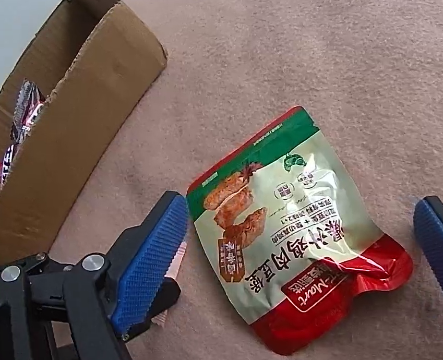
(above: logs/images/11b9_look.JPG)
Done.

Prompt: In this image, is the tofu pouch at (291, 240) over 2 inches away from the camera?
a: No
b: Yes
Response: b

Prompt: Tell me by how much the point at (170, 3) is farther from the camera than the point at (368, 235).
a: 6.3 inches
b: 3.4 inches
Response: a

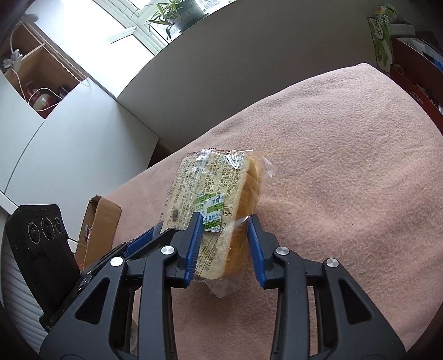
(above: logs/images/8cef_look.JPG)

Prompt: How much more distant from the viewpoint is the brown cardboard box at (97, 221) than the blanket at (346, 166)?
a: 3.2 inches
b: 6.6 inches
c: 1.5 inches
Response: b

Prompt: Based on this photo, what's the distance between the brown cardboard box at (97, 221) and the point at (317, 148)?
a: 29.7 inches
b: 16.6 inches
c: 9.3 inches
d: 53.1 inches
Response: b

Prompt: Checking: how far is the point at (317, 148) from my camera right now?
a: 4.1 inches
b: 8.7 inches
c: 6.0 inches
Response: c

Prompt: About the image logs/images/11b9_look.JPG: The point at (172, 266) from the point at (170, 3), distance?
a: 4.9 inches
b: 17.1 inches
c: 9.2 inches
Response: c

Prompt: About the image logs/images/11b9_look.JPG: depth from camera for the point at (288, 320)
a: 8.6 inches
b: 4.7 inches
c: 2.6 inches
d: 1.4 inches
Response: b

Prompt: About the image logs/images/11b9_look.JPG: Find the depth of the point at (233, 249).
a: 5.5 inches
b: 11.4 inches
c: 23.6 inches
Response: a

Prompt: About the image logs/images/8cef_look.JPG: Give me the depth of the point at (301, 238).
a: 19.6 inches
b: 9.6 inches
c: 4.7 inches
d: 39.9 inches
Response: c

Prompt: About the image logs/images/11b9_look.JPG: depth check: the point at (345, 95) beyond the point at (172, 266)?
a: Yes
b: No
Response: b

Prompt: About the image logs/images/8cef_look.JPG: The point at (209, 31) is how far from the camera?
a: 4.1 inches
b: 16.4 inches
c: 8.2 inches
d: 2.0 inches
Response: b

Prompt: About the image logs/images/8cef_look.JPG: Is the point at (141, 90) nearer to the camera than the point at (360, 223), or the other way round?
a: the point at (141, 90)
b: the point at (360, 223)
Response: b

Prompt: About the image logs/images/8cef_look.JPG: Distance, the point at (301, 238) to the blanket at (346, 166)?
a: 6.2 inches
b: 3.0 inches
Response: b

